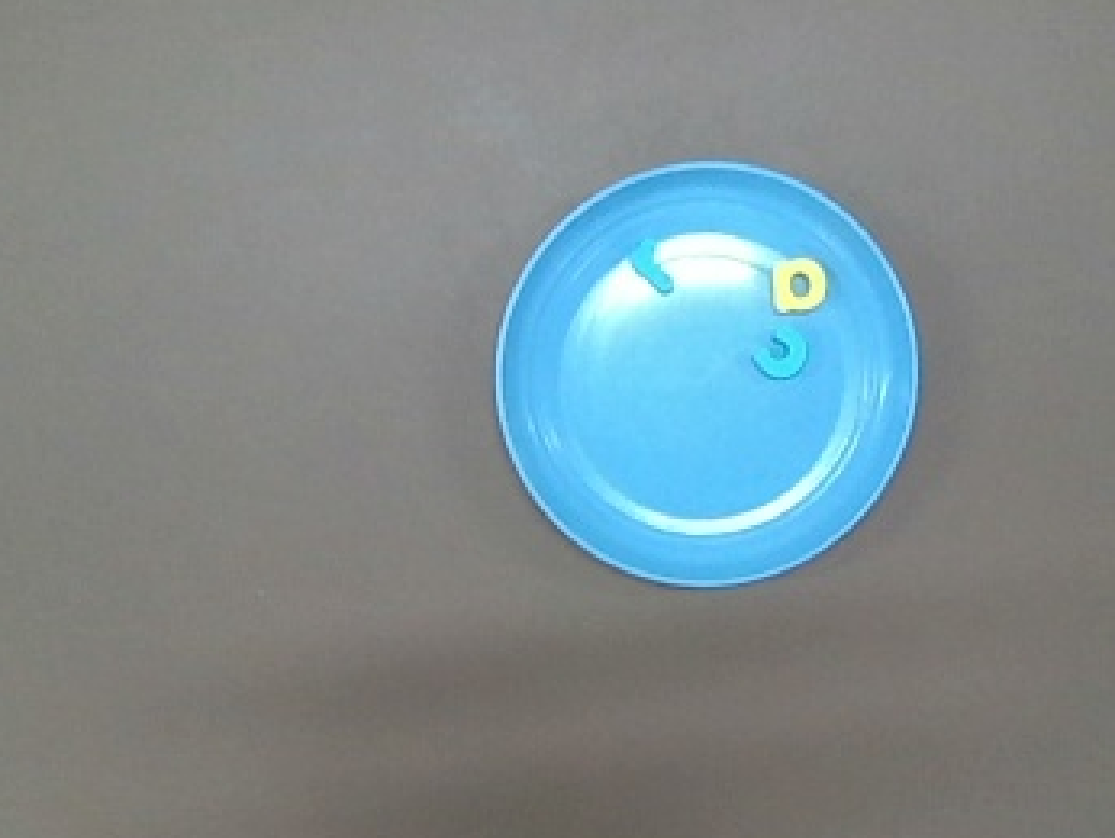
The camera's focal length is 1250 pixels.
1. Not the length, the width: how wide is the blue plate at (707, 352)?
Looks like 197 mm.
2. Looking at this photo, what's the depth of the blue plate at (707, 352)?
599 mm, roughly.
